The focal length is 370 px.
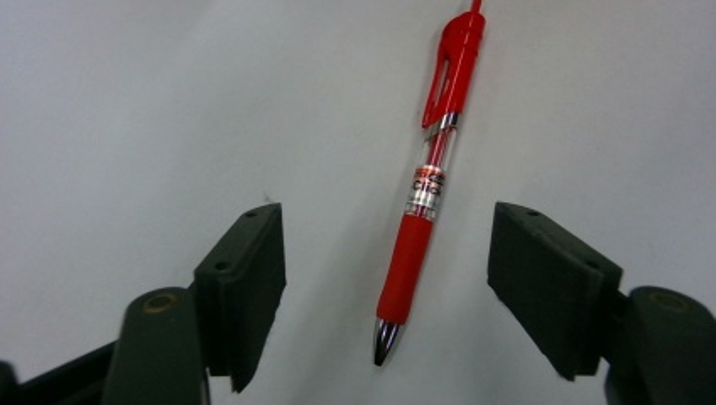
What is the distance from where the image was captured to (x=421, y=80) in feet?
0.503

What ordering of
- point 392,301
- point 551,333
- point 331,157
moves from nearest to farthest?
point 551,333 < point 392,301 < point 331,157

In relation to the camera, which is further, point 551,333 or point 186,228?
point 186,228

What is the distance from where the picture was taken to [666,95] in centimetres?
14.6

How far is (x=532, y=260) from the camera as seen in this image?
3.21 inches

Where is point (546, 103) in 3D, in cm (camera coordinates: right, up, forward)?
(7.6, 4.0, 14.8)

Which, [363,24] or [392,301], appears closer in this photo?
[392,301]

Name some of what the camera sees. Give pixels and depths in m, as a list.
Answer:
- red pen (426, 189): 0.135 m

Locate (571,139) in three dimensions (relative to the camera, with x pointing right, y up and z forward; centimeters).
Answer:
(8.5, 2.5, 14.5)

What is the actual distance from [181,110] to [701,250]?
0.697 feet

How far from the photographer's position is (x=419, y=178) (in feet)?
0.449

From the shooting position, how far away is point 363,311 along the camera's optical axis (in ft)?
0.455

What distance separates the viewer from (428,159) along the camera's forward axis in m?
0.139

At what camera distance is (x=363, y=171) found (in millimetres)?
148

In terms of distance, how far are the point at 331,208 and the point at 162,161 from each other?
0.246 feet

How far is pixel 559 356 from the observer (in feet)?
0.243

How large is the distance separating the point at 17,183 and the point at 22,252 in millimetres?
30
